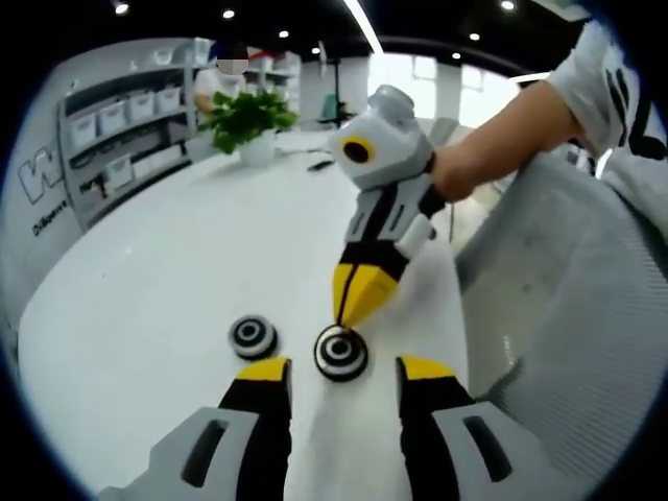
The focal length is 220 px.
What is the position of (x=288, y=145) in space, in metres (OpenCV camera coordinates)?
(-0.267, -0.568, 1.012)

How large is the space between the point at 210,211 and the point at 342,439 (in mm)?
473

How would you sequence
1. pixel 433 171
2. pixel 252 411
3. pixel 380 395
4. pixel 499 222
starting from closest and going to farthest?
pixel 252 411 → pixel 380 395 → pixel 433 171 → pixel 499 222

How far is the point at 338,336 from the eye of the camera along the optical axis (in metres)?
0.170

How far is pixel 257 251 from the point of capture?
0.295 m

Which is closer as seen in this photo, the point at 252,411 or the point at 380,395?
the point at 252,411

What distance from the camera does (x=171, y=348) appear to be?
164 millimetres

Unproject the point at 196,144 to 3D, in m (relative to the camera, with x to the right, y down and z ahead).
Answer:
(-0.881, -0.687, 1.020)

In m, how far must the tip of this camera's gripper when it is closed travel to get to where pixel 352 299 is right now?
0.047

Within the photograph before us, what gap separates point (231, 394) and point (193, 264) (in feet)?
0.881

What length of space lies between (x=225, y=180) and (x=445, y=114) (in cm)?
497.8

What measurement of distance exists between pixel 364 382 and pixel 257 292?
0.148 metres

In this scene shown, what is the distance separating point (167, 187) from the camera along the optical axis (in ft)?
2.174

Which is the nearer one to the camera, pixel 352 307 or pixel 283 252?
pixel 352 307

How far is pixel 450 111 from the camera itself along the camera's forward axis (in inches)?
143.19

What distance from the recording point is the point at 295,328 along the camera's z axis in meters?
0.197

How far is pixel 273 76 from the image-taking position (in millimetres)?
2811

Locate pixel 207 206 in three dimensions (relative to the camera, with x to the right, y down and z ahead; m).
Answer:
(-0.313, -0.119, 0.443)

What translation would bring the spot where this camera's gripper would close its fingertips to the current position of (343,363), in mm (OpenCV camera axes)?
(-1, 21, 36)

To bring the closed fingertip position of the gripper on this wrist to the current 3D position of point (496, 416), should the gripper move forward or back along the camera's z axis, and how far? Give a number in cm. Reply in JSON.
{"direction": "back", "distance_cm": 7.3}

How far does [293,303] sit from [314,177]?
414 millimetres

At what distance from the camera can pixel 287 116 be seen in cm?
63.0

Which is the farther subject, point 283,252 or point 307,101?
point 307,101

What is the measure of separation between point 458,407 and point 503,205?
26.0cm

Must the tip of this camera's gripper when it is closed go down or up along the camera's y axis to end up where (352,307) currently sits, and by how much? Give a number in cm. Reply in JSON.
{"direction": "up", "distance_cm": 2.4}

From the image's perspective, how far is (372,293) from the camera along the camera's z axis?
15.0 centimetres

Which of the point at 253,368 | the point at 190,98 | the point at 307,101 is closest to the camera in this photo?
the point at 253,368
